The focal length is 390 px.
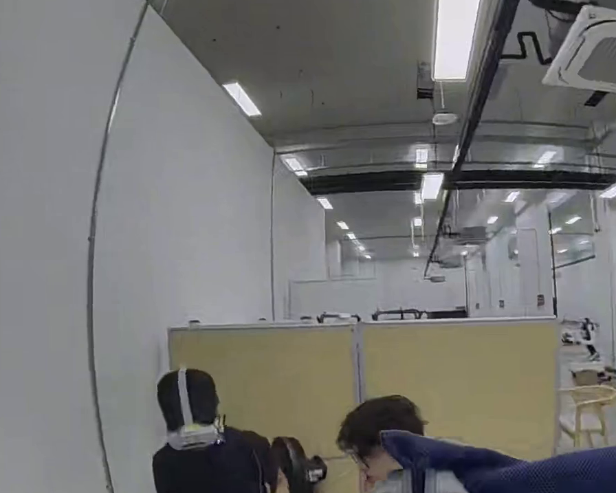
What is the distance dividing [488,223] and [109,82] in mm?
6514

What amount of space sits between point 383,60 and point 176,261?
483.8cm

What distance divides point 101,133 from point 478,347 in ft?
6.626

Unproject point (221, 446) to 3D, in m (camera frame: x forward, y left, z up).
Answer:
(1.230, 0.332, -0.665)

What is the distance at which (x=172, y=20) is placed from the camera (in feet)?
15.671

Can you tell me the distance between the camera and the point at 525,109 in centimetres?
624.9

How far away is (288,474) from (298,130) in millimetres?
6952

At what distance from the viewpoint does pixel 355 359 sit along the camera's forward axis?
1.820 m

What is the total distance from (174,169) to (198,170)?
0.293 m

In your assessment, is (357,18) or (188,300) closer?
(188,300)

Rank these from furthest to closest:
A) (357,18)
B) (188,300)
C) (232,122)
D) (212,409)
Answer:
1. (357,18)
2. (232,122)
3. (188,300)
4. (212,409)

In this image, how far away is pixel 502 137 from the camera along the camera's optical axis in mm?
6045

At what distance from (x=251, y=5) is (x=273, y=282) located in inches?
142.50

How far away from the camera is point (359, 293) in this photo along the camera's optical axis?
3.981 m

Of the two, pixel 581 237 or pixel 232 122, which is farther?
pixel 581 237

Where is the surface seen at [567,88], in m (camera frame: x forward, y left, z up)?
(5.499, -4.283, 3.008)

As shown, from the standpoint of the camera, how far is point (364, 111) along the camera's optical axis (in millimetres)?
7014

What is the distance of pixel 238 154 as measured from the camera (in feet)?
10.396

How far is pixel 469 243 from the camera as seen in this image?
6.623 metres

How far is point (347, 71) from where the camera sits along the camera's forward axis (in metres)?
5.972

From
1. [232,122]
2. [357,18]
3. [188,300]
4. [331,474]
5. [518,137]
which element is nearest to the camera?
[331,474]

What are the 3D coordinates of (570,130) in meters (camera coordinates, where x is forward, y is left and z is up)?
(6.250, -4.891, 2.495)
